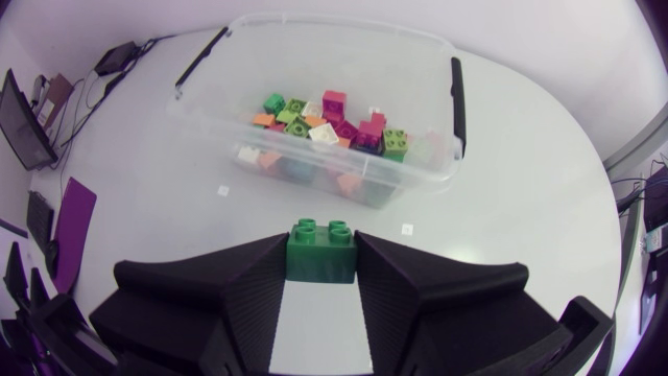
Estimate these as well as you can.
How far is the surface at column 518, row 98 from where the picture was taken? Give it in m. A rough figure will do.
Around 0.40 m.
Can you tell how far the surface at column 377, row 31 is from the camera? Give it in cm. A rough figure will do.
Roughly 24 cm.
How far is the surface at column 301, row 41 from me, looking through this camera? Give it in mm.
The surface at column 301, row 41 sits about 277 mm away.
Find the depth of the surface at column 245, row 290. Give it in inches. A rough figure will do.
It's 2 in away.
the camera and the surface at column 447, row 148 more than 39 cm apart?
no
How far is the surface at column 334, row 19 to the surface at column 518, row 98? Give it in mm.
About 467 mm.
